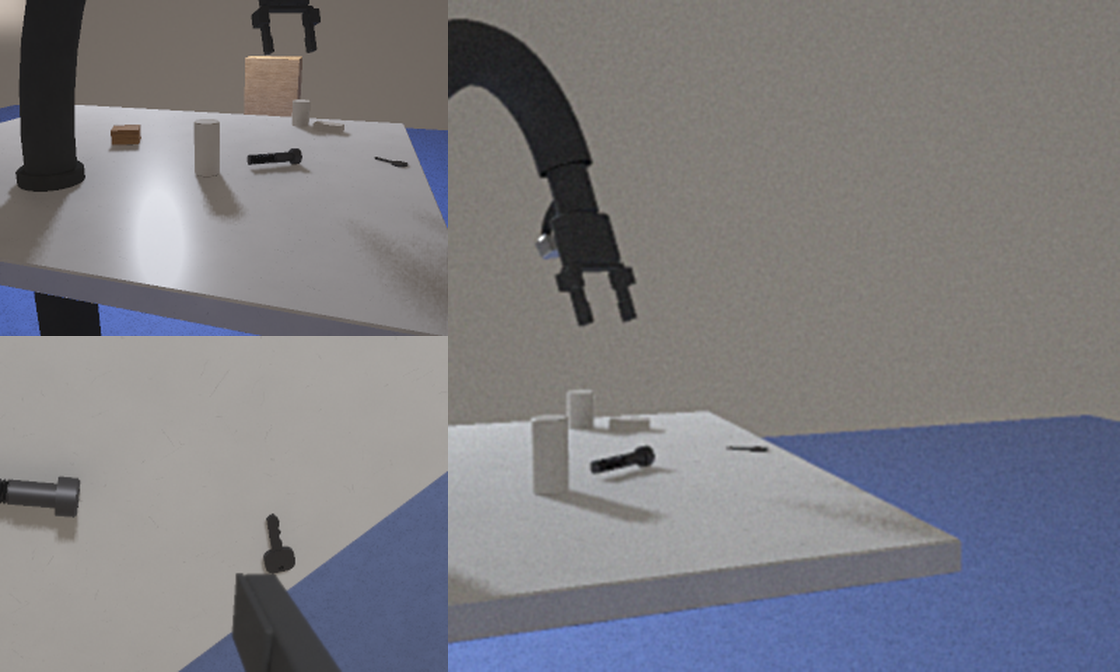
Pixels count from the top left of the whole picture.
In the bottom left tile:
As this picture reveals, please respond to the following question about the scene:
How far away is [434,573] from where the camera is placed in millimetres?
1793

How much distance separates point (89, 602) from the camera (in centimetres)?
35.0

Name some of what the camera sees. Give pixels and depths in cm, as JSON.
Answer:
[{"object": "bolt", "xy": [12, 492], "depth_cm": 25.7}, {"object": "key", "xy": [276, 552], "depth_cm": 34.7}]

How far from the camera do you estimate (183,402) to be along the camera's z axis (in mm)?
265

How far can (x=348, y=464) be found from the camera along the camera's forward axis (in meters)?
0.316

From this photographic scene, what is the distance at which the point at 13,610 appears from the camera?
340mm
